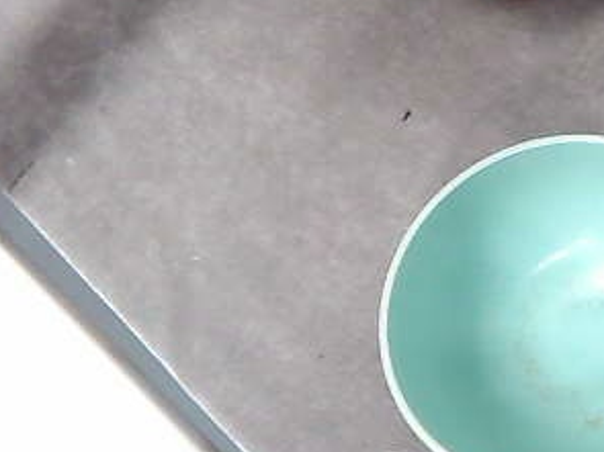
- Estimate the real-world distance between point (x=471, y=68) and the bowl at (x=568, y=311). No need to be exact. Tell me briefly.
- Close to 124 millimeters.
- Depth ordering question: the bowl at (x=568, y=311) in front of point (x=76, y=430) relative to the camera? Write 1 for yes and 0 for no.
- 1
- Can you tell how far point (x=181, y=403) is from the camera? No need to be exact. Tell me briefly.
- 409 millimeters, roughly.
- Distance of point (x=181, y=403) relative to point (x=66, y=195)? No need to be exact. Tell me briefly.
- About 133 millimeters.
